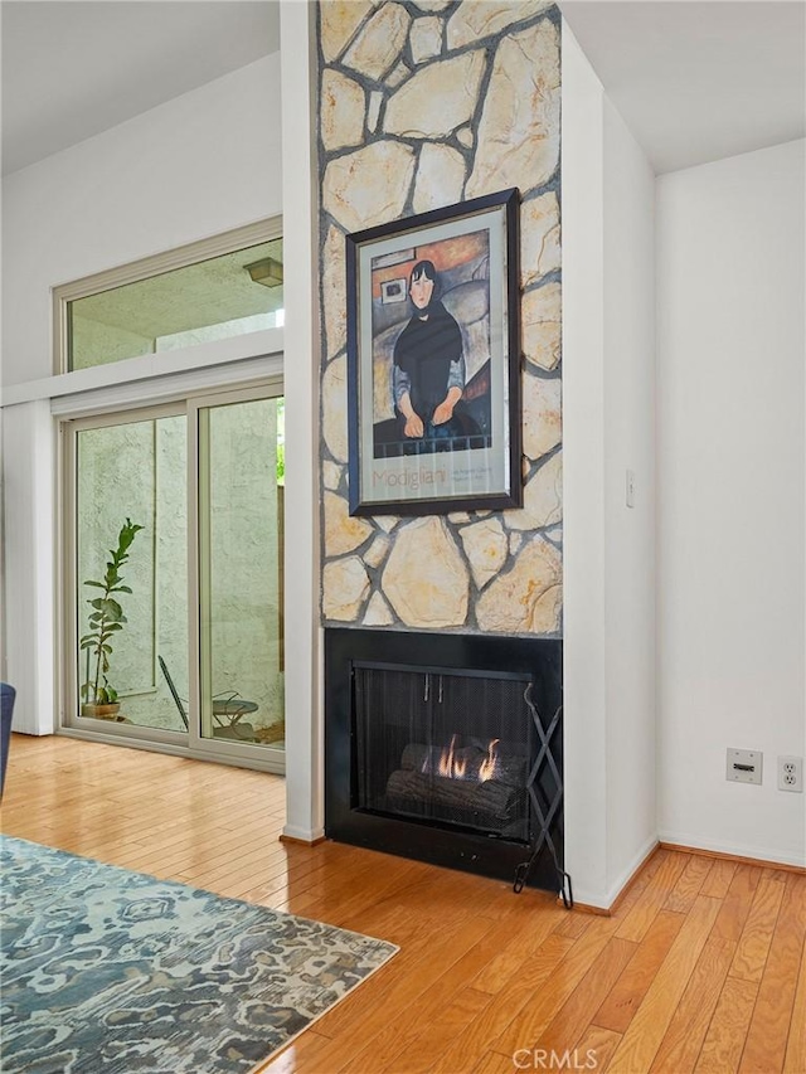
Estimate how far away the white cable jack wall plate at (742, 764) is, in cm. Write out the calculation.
Edges: (726, 767), (762, 767)
Physical size ≈ 12.2 cm
Apparent size = 762 − 726 = 36 px
Focal length ≈ 820 px
Depth = focal length × physical size ÷ apparent size = 820 × 12.2 ÷ 36 = 277.9 cm
